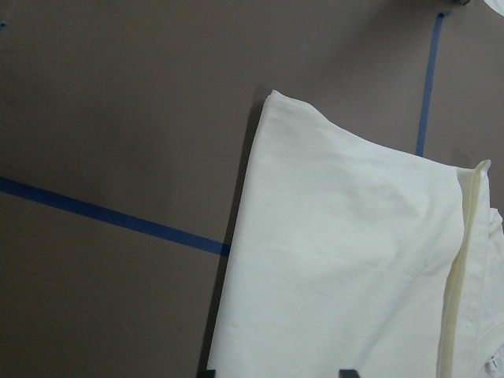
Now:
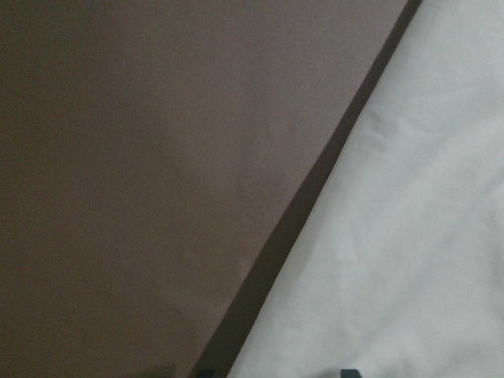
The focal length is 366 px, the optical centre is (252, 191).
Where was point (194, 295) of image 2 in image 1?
out of view
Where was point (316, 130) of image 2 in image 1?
out of view
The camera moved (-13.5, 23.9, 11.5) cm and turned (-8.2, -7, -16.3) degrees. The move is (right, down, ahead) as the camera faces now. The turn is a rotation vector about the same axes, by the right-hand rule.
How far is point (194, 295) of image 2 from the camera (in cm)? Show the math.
Match in image 1: out of view, so can't triangulate
Estimated depth ≈ 16.1 cm
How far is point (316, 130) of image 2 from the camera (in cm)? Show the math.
Match in image 1: out of view, so can't triangulate
Estimated depth ≈ 17.3 cm
